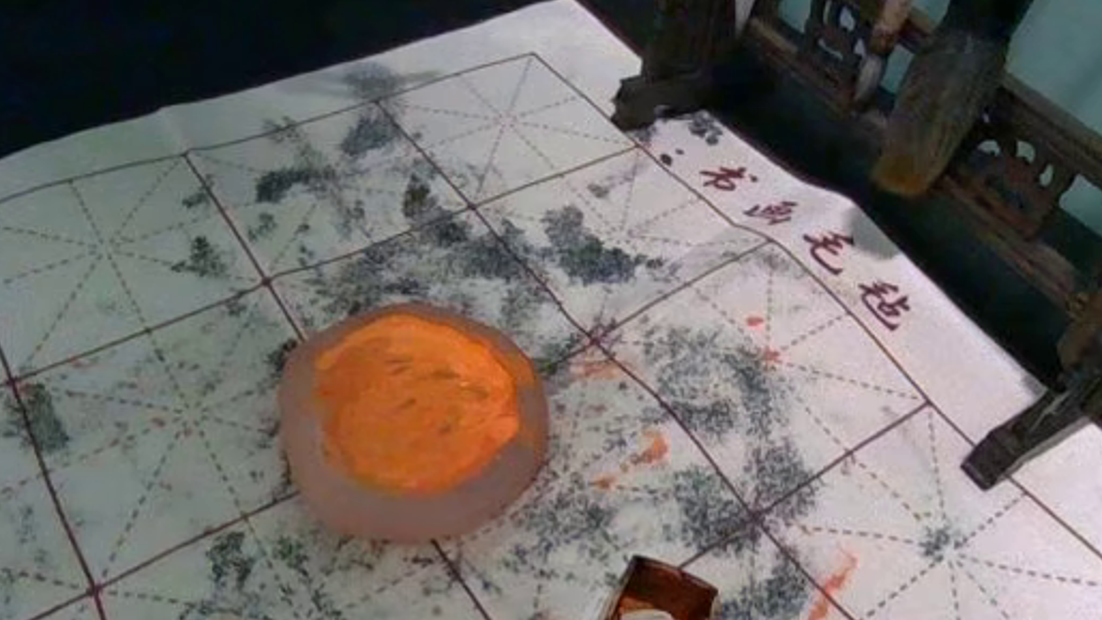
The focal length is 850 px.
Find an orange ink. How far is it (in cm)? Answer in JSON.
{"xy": [417, 397], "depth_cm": 30.6}
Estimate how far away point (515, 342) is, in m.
0.345
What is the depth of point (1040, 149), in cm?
30.1
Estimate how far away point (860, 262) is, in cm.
37.7
